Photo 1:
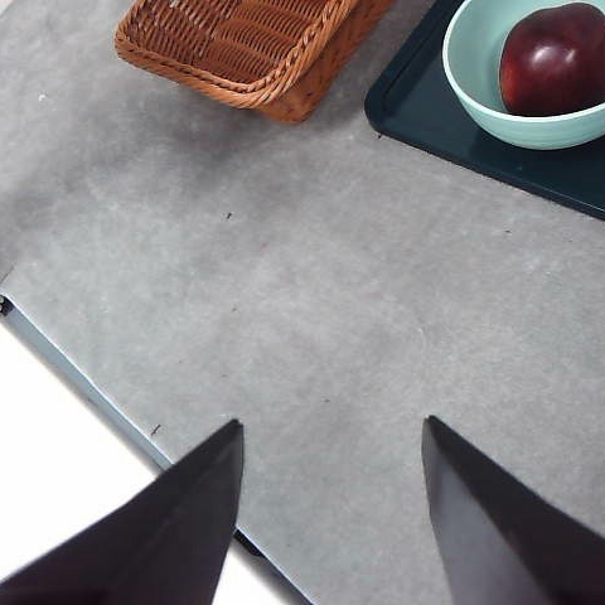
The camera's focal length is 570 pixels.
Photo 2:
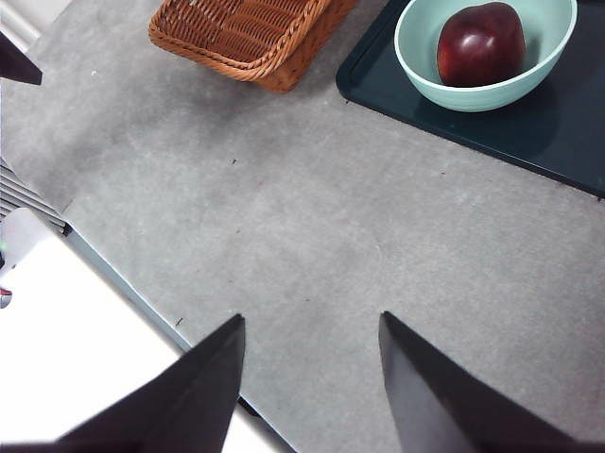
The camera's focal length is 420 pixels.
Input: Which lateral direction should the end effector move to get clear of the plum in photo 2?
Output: left
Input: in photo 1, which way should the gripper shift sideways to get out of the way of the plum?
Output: left
